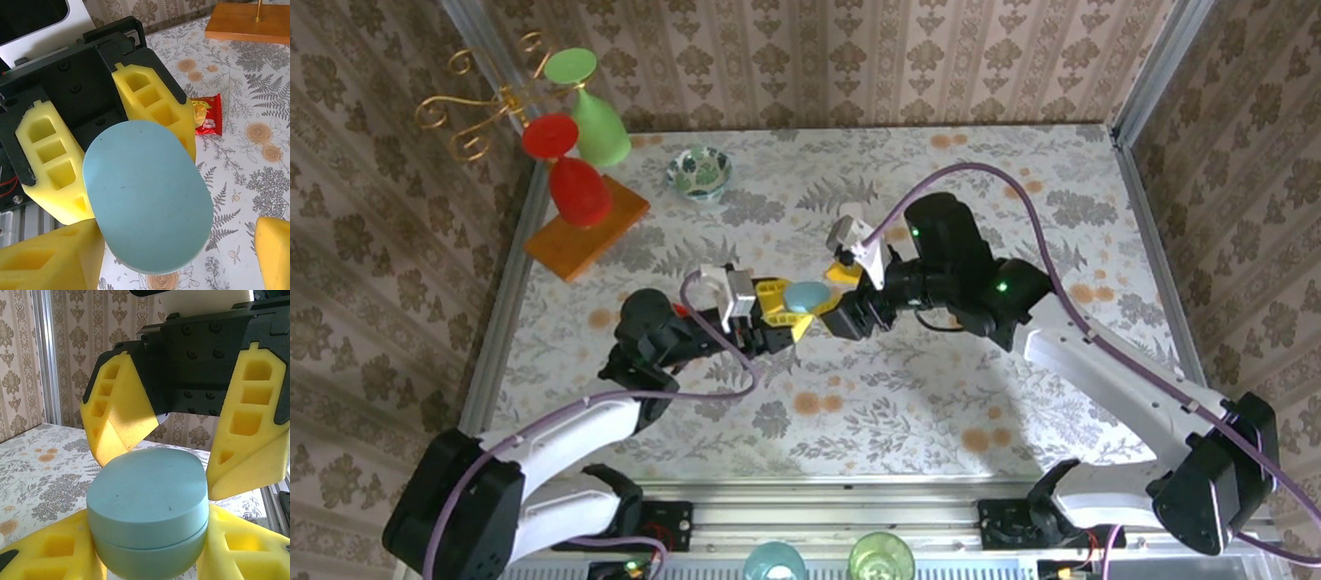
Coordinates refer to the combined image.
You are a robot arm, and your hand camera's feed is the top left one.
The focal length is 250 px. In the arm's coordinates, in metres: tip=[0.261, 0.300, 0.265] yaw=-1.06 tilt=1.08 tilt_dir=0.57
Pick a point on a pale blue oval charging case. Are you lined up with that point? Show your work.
Pale blue oval charging case: pixel (144, 193)
Spot straight below the gripper: (180, 230)
Gap right in the picture ≈ -0.009 m
Gap up in the picture ≈ 0.008 m
Picture right, in the arm's axes = (cos(yaw), sin(yaw)) = (cos(-1.06), sin(-1.06)) = (0.489, -0.872)
Picture up, in the arm's axes = (-sin(yaw), cos(yaw)) = (0.872, 0.489)
Move = gap right × picture right + gap up × picture up = -0.009 × (0.489, -0.872) + 0.008 × (0.872, 0.489) = (0.003, 0.012) m
Target = tip + move = (0.261, 0.300) + (0.003, 0.012) = (0.264, 0.312) m
Length of the move = √(0.003² + 0.012²) = 0.012 m
Lined up (within 0.02 m)? 0.012 < 0.02, so yes
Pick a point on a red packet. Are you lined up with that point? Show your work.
Red packet: pixel (206, 114)
Spot straight below the gripper: (180, 230)
Gap right in the picture ≈ 0.023 m
Gap up in the picture ≈ 0.250 m
Picture right, in the arm's axes = (cos(yaw), sin(yaw)) = (cos(-1.06), sin(-1.06)) = (0.489, -0.872)
Picture up, in the arm's axes = (-sin(yaw), cos(yaw)) = (0.872, 0.489)
Move = gap right × picture right + gap up × picture up = 0.023 × (0.489, -0.872) + 0.250 × (0.872, 0.489) = (0.229, 0.102) m
Target = tip + move = (0.261, 0.300) + (0.229, 0.102) = (0.490, 0.402) m
Length of the move = √(0.229² + 0.102²) = 0.251 m
Lined up (within 0.02 m)? 0.251 ≥ 0.02, so no
